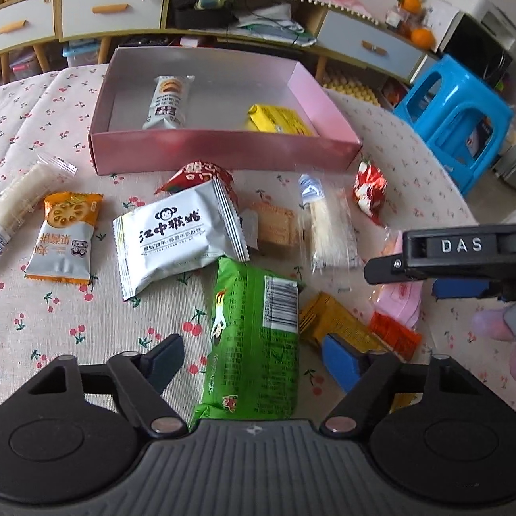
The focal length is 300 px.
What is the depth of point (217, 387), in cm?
13.7
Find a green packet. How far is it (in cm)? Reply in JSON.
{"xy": [252, 361], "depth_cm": 14.2}
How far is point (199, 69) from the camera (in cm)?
32.5
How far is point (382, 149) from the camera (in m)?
0.361
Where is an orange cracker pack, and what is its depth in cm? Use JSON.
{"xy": [60, 257], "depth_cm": 17.1}
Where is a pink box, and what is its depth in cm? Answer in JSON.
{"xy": [230, 79], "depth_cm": 34.9}
